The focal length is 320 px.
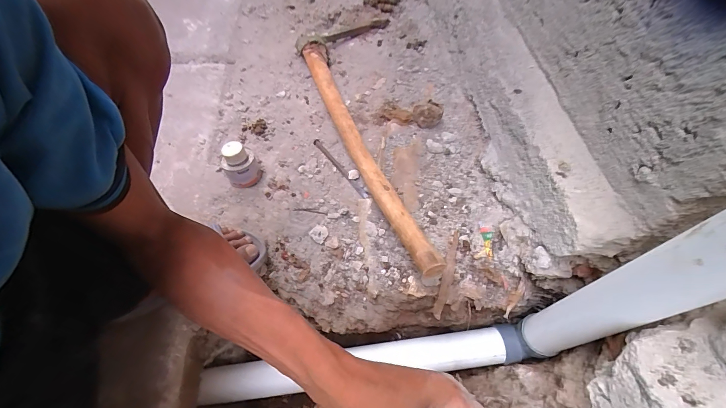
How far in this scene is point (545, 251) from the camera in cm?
46.6

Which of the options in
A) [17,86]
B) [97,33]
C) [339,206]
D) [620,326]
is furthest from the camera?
[339,206]

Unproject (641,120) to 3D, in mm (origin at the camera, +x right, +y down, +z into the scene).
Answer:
(320, -96, 369)

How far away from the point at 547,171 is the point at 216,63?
88.7 centimetres

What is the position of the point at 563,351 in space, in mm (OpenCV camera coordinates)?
(308, 227, 495)

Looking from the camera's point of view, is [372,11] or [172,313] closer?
[172,313]

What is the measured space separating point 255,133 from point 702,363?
80.4 cm

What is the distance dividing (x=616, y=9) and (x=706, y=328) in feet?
1.223

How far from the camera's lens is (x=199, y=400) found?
21.37 inches

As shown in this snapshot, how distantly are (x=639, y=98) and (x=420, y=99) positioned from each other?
41.4cm

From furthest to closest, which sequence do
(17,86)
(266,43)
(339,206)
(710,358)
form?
1. (266,43)
2. (339,206)
3. (710,358)
4. (17,86)

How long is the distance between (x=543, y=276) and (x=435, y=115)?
0.356 metres

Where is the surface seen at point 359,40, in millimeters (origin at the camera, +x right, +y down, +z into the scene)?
(-11, -467, 919)

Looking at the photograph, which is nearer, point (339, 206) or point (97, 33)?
point (97, 33)

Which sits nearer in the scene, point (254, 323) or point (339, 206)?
point (254, 323)

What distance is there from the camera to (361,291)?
54.4cm

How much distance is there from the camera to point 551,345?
1.594 ft

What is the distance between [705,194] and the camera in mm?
310

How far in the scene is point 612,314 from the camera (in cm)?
36.2

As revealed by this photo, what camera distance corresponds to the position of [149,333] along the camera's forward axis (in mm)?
486

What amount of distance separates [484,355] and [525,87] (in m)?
0.464

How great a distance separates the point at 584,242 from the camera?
406 millimetres

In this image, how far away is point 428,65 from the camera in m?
0.792
